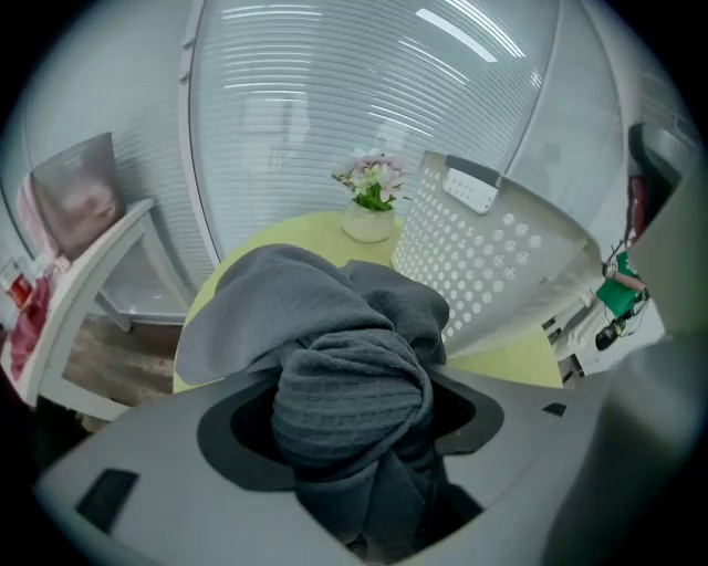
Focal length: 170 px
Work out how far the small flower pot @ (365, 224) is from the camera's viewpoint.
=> 34.7 cm
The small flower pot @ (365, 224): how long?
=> 11.9 cm
